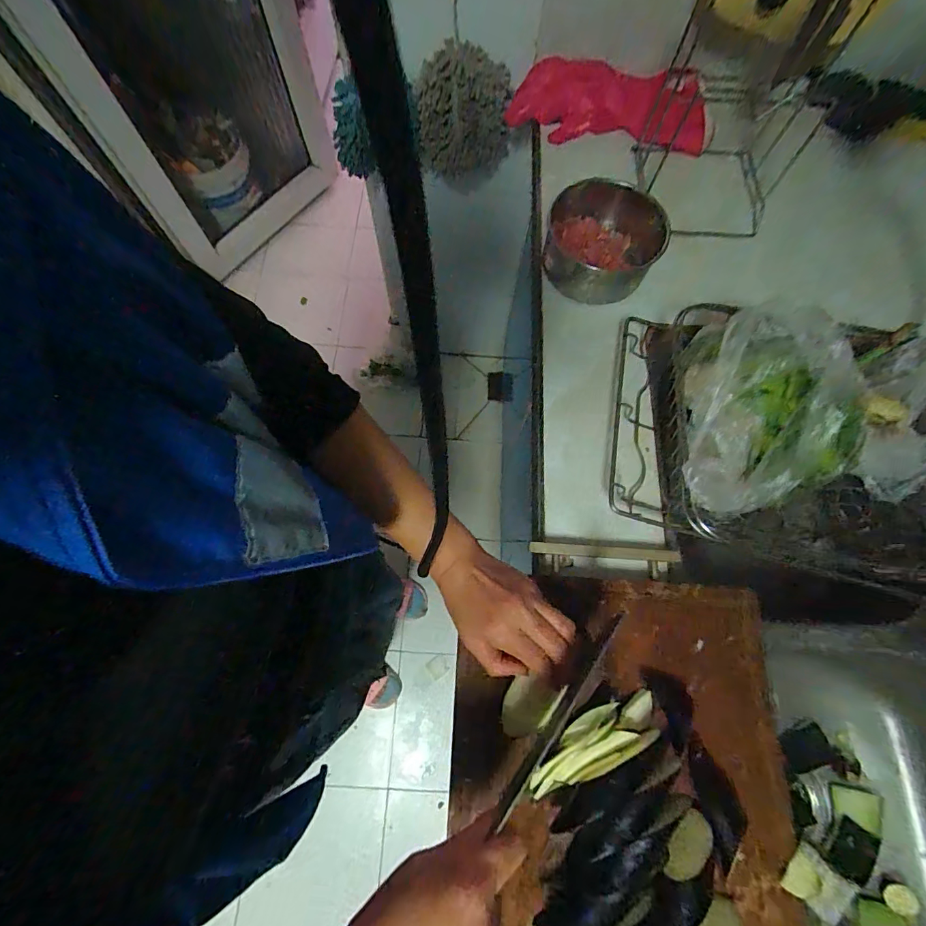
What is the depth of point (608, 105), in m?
0.544
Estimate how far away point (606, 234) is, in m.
0.474
